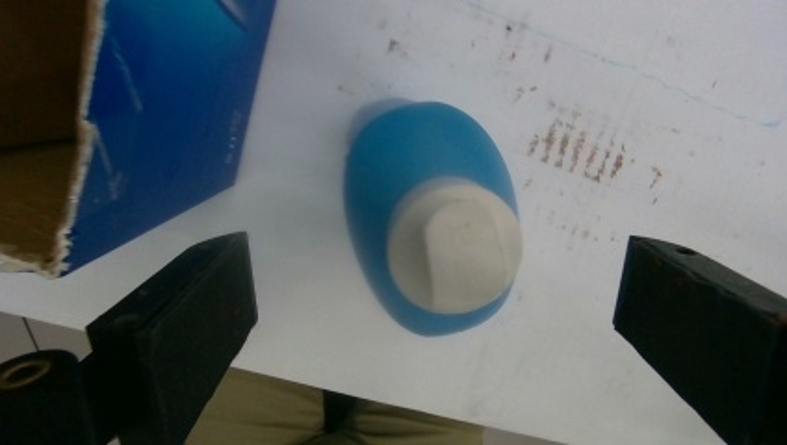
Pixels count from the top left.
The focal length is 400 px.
To push the box at (129, 73) off the farther of the photo's left and right edges, which side of it do I poke, left or right? -> Left.
Which side of the frame should the arm head for if it wants to touch the box at (129, 73): right or left? -> Left.
